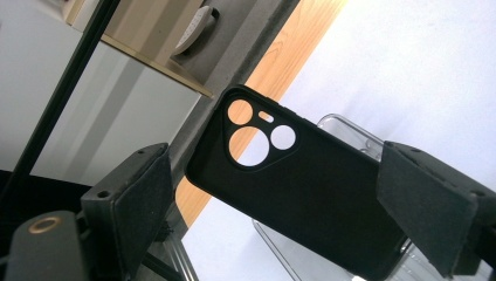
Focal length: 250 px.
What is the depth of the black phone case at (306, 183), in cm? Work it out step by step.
Physical span ≈ 16.2 cm
Endpoints: (206, 127), (405, 238)
Span in the image = √((405 − 206)² + (238 − 127)²) = 228 px
Distance = focal length × physical span / span in the image = 250 × 16.2 / 228 = 17.8 cm
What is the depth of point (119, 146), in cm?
130.4
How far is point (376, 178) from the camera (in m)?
0.174
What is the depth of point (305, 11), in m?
0.347
